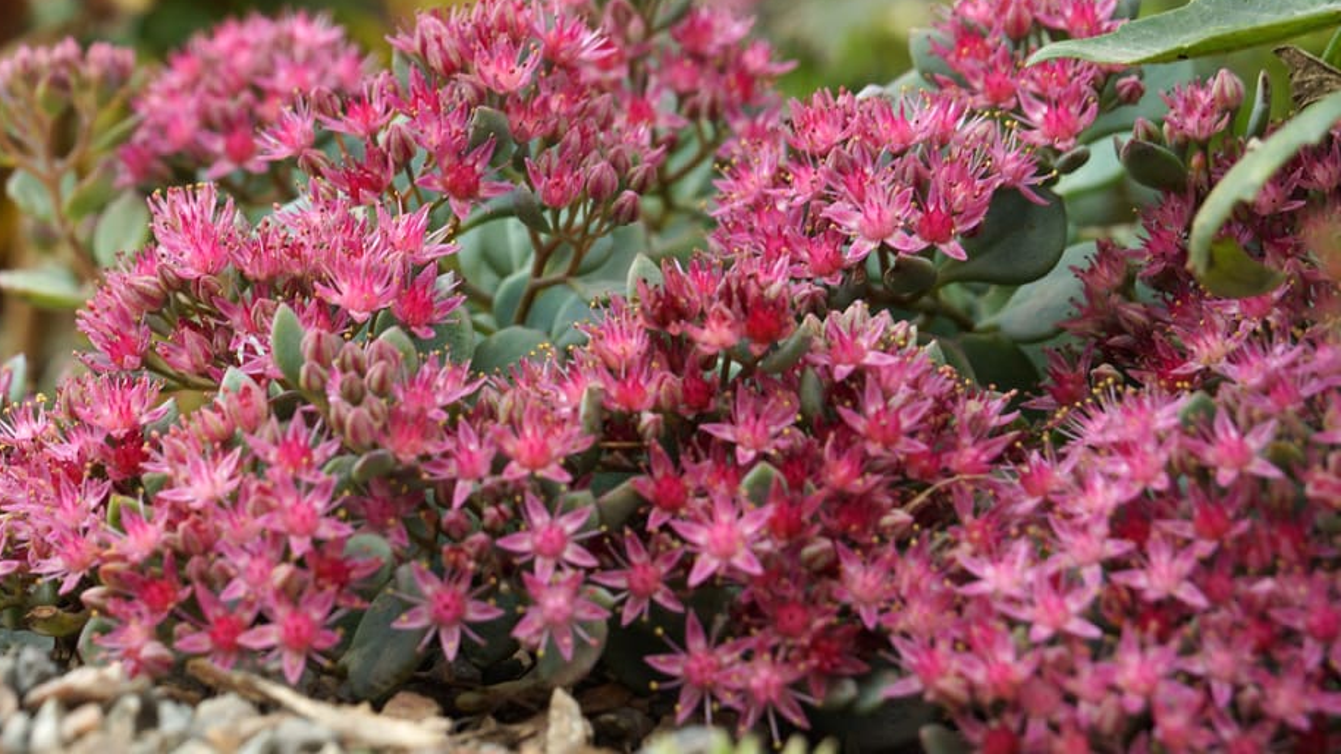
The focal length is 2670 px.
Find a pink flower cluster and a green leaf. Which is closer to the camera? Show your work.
Pink flower cluster: at (235, 94), depth: about 42.3 cm
Green leaf: at (1013, 241), depth: about 37.8 cm
Depths: 37.8 < 42.3
Closer: green leaf
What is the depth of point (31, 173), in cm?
44.0
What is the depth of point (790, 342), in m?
0.35
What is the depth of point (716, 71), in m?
0.42
